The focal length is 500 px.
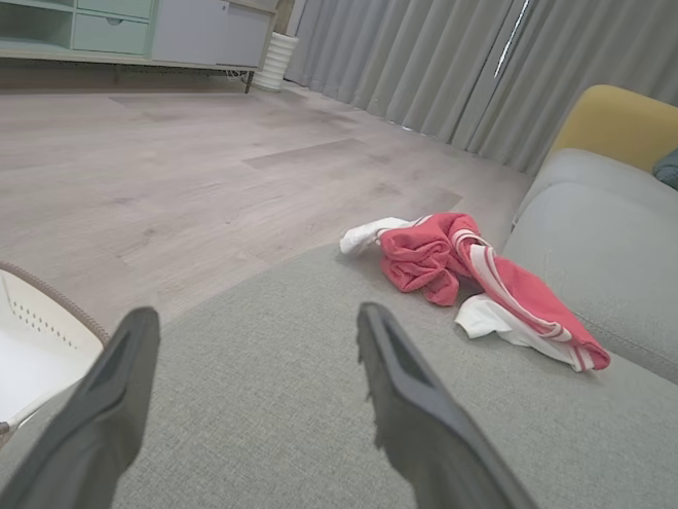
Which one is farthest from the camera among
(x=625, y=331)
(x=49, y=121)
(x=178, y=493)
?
(x=49, y=121)

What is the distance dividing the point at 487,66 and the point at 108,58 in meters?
2.638

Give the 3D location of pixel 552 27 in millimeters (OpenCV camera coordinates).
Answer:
(1363, -1471, 3533)

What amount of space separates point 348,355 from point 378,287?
135 millimetres

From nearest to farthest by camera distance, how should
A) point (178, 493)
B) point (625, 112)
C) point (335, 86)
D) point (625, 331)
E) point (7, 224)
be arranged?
point (178, 493), point (625, 331), point (7, 224), point (625, 112), point (335, 86)

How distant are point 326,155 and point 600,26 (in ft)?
7.203

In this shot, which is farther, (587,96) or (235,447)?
(587,96)

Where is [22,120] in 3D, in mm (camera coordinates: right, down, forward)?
(-1056, -455, 1549)

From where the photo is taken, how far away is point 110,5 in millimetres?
1967

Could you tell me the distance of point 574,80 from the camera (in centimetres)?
358.0

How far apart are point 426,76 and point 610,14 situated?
3.772 feet

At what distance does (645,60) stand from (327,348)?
3.797 m

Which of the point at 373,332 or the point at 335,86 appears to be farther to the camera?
the point at 335,86

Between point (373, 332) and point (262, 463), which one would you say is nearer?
point (373, 332)

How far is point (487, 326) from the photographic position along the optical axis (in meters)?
0.450

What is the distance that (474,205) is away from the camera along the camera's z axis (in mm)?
2497

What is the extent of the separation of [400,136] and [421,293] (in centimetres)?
313.7

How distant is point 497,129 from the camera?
150.25 inches

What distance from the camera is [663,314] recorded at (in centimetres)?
75.5

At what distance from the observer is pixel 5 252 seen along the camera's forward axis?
921 millimetres

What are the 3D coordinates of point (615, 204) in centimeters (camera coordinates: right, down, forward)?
(70.1, -12.7, 140.8)

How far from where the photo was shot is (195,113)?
2341 millimetres

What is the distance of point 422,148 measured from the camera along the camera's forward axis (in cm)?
343.3
